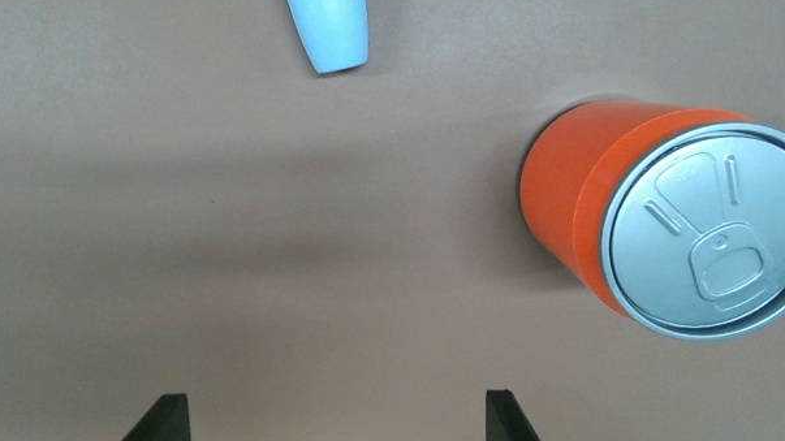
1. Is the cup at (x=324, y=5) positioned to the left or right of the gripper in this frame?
left
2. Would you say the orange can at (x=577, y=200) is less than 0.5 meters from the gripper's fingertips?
yes
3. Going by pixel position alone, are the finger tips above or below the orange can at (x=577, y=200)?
below
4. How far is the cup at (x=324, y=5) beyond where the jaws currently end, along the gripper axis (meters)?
0.326 meters
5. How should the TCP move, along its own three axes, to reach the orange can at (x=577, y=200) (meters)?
right 0.176 meters, up 0.044 meters and forward 0.239 meters
